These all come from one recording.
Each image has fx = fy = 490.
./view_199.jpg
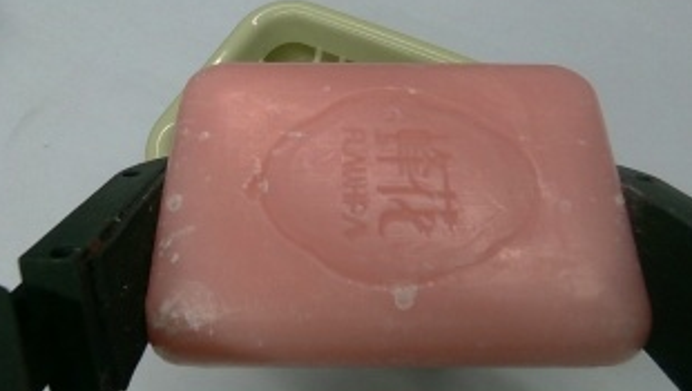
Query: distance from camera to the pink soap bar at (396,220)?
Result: Roughly 73 millimetres
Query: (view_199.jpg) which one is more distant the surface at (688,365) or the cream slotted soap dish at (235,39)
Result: The cream slotted soap dish at (235,39)
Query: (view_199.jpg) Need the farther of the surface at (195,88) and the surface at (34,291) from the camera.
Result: The surface at (195,88)
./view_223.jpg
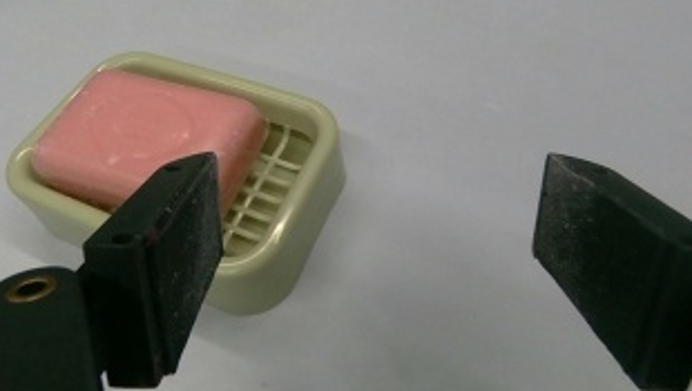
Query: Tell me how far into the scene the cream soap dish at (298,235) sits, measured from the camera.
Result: Roughly 180 millimetres
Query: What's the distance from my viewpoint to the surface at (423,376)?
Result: Roughly 173 millimetres
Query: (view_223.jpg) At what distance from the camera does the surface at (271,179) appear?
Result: Roughly 198 millimetres
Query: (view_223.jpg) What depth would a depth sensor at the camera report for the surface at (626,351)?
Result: Roughly 78 millimetres
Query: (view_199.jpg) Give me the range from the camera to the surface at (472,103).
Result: Roughly 82 millimetres
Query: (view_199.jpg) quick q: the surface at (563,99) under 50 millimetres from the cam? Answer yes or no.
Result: No
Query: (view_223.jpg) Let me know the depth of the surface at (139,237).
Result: Roughly 69 millimetres
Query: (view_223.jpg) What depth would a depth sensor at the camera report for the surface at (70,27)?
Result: Roughly 283 millimetres
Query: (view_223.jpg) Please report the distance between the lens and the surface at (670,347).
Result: Roughly 73 millimetres
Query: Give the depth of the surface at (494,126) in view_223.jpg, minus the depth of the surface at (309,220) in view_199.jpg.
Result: 157 millimetres
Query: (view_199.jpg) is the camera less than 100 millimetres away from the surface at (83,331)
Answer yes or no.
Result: Yes
